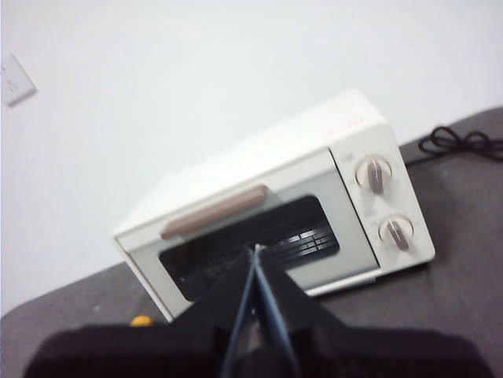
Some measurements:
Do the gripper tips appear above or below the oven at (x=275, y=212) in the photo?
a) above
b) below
b
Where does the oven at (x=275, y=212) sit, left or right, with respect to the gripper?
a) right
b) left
a
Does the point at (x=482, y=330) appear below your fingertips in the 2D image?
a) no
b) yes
b
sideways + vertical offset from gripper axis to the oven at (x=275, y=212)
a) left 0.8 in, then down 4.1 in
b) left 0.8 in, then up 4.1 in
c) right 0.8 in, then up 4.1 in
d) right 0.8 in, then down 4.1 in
d
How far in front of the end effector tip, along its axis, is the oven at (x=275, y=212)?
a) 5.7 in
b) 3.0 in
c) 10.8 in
c
